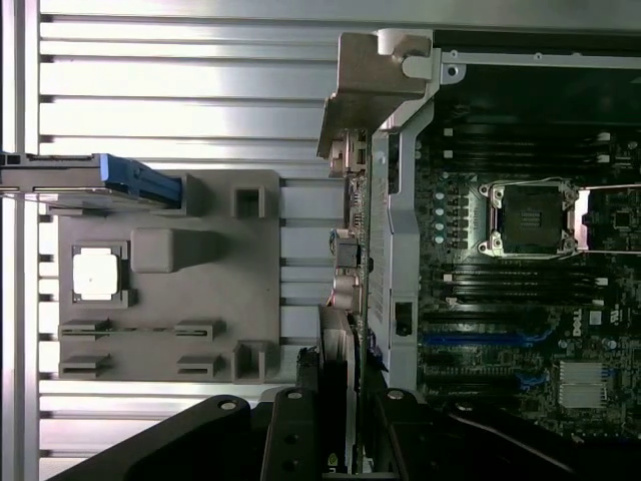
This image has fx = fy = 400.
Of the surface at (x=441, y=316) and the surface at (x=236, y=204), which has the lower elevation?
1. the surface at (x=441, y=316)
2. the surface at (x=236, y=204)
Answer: 1
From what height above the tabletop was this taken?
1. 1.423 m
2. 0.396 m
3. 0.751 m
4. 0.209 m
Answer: 2
